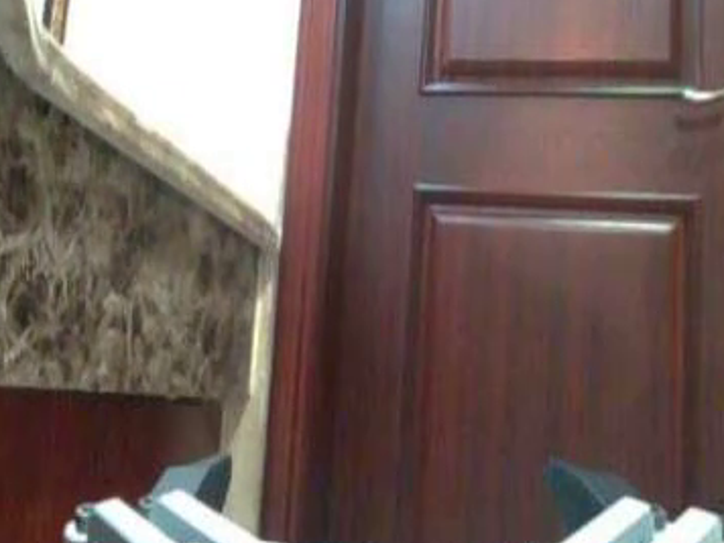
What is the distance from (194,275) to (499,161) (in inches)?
20.87

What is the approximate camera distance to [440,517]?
1.04 metres

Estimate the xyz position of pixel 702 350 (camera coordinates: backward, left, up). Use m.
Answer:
(-0.990, -0.515, -0.090)

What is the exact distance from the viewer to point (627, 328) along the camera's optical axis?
101.7 cm

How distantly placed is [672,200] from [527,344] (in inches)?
11.03

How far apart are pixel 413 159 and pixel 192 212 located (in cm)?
43.8

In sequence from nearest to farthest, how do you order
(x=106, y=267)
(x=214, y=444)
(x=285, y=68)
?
1. (x=106, y=267)
2. (x=214, y=444)
3. (x=285, y=68)

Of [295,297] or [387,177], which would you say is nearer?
[295,297]

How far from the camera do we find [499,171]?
3.571 ft

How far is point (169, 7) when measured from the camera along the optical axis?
3.817ft

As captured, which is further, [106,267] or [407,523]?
[407,523]

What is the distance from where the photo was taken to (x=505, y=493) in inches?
40.47

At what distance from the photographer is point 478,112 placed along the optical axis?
3.636 feet

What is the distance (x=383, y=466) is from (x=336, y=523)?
0.10 metres

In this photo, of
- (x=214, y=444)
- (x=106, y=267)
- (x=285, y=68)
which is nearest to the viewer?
(x=106, y=267)

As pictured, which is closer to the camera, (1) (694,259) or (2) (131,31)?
(1) (694,259)

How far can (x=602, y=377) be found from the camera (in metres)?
1.02

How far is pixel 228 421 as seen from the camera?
1.02 meters

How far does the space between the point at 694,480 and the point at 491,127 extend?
513 mm

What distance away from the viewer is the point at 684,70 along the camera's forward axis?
1.04 meters

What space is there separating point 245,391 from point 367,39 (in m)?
0.51

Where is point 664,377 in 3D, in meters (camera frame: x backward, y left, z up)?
(-0.998, -0.461, -0.121)

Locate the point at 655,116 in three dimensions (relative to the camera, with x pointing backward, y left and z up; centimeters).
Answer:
(-104.4, -47.1, 18.5)
